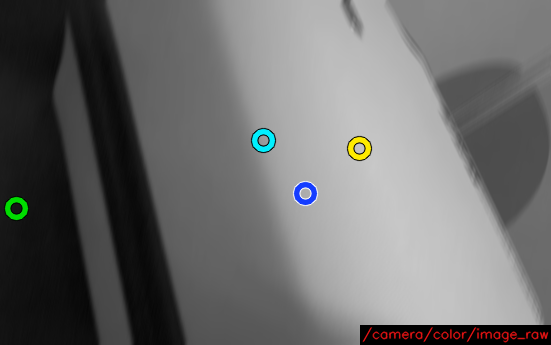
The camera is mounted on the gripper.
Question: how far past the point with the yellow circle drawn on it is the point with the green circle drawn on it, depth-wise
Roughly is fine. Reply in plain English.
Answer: About 13 centimeters.

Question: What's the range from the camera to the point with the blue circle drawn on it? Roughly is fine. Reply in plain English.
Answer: Roughly 9 centimeters.

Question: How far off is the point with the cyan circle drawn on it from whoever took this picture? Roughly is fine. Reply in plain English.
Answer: Roughly 9 centimeters.

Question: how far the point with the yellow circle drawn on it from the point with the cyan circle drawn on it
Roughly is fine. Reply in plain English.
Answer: About 3 centimeters apart.

